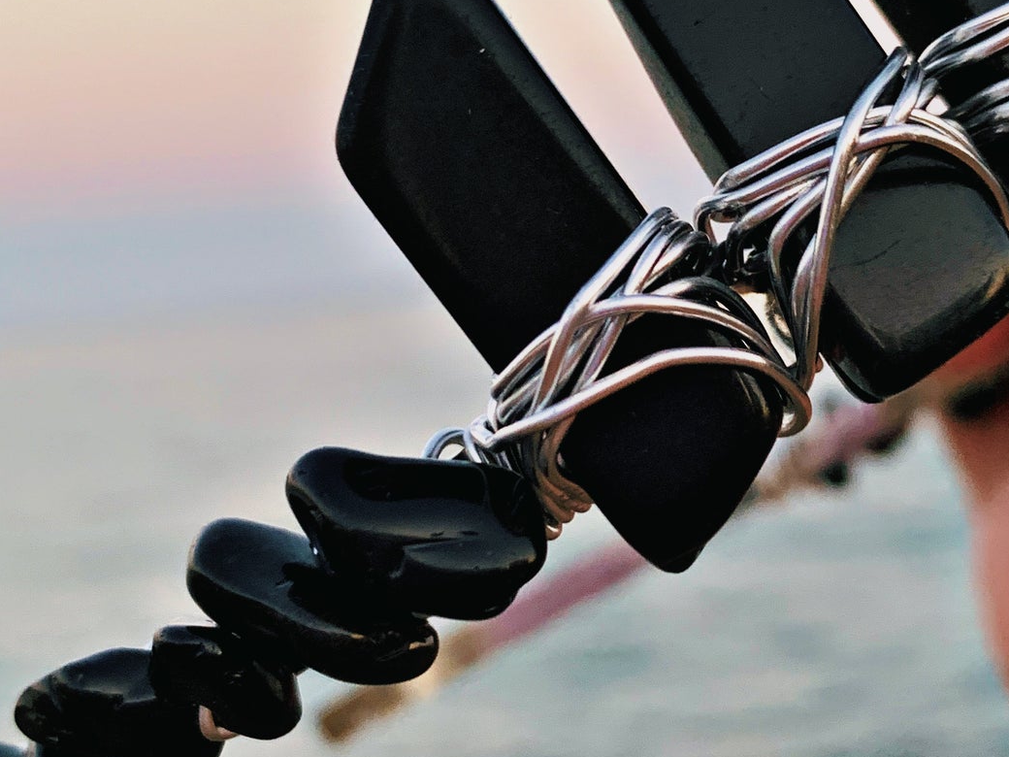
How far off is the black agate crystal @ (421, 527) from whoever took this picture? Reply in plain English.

About 145 mm from the camera.

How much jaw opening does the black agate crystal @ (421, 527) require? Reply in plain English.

9 mm, roughly.

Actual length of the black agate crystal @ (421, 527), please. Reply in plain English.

Probably 15 mm.

